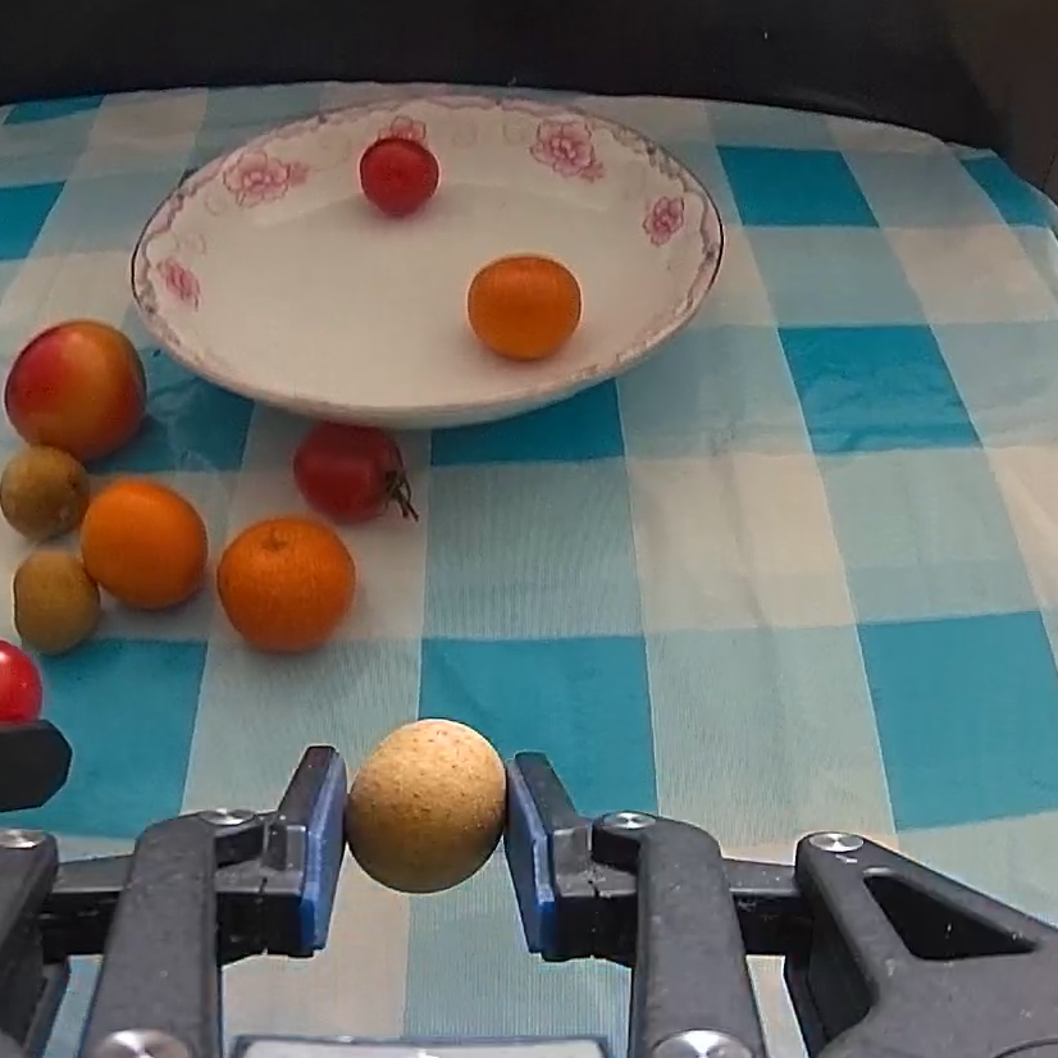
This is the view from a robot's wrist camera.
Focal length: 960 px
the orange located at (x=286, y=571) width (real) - 3.4 centimetres.
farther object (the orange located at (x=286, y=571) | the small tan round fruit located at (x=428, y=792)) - The orange.
